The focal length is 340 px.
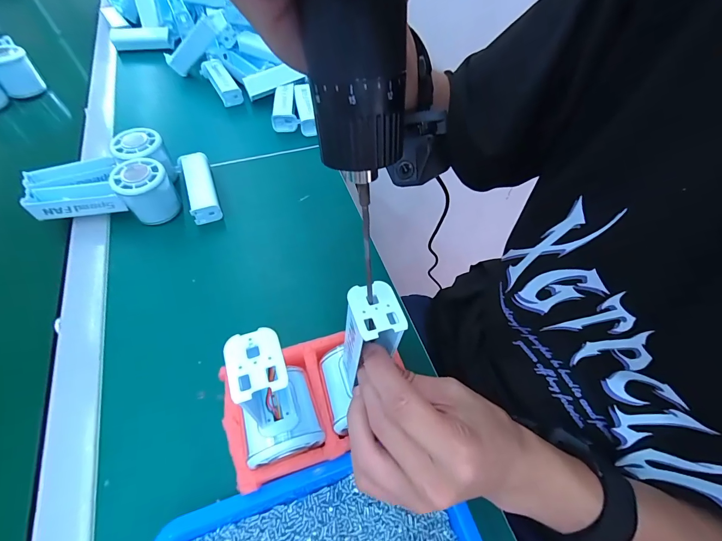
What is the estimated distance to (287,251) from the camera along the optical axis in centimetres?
46.3

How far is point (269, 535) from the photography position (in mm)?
251

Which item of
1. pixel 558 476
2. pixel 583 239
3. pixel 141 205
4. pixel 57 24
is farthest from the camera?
pixel 57 24

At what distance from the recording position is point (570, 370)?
0.299m

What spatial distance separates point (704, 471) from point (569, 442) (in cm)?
7.6

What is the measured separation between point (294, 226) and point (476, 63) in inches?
11.25

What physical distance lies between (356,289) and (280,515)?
0.651ft

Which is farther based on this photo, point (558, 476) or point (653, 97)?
point (558, 476)

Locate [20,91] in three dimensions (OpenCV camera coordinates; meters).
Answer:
(-0.575, -0.302, 0.574)

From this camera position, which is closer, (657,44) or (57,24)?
(657,44)

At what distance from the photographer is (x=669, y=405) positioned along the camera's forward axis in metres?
0.238

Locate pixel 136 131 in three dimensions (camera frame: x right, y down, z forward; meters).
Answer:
(-0.280, -0.173, 0.424)

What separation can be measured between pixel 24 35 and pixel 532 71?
189.1 centimetres

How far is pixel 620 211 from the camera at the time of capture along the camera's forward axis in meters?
0.209

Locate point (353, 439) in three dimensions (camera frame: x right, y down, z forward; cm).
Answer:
(-0.4, 9.5, 19.1)

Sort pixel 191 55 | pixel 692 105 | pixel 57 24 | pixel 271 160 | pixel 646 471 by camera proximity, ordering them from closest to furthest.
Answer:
pixel 692 105 → pixel 646 471 → pixel 271 160 → pixel 191 55 → pixel 57 24

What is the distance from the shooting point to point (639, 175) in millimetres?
198

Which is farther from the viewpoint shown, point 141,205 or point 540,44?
point 141,205

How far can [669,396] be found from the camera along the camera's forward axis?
235mm

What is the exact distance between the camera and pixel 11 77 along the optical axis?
1.823 feet

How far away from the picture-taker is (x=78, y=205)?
39.1 cm

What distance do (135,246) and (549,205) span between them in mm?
459
